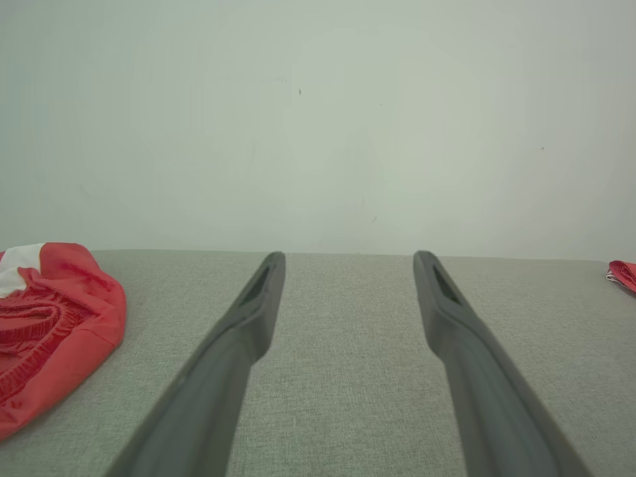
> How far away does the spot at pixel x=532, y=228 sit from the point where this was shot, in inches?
29.9 in
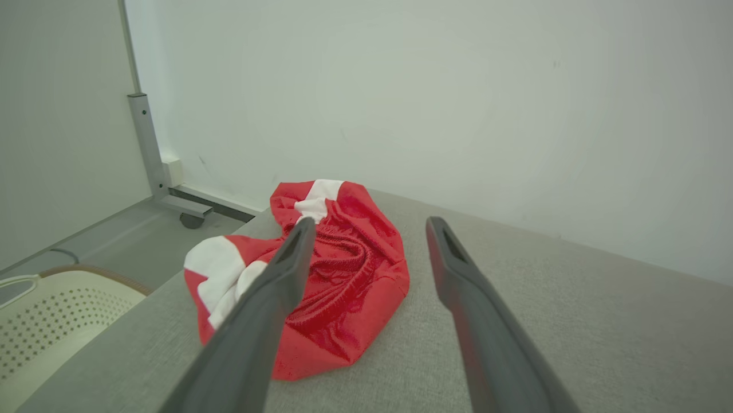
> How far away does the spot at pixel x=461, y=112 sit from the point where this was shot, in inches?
22.7 in
